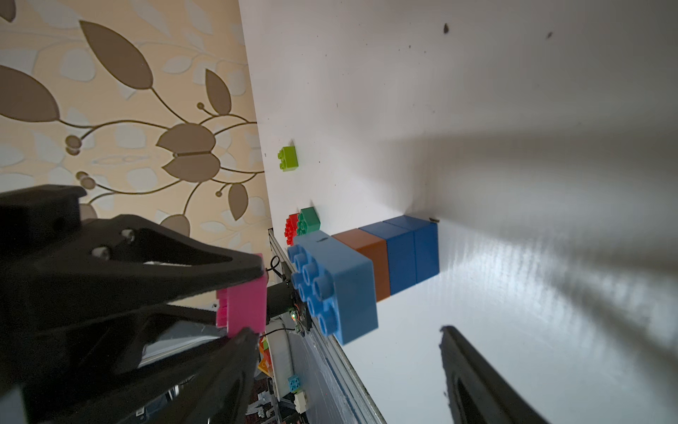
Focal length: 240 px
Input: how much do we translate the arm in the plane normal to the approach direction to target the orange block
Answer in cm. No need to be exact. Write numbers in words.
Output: right one centimetre and up two centimetres
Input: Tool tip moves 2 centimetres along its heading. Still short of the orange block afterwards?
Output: yes
